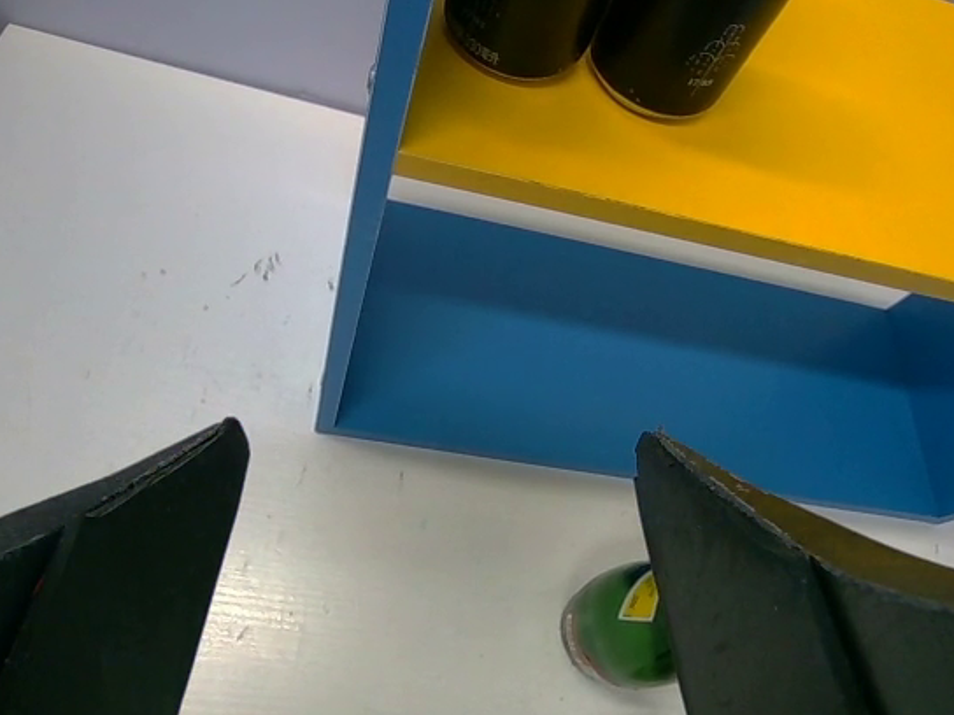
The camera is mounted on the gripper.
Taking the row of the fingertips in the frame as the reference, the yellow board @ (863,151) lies above it.
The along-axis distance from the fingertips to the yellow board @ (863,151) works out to 17.7 cm.
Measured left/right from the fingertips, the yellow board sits 17.5 cm right.
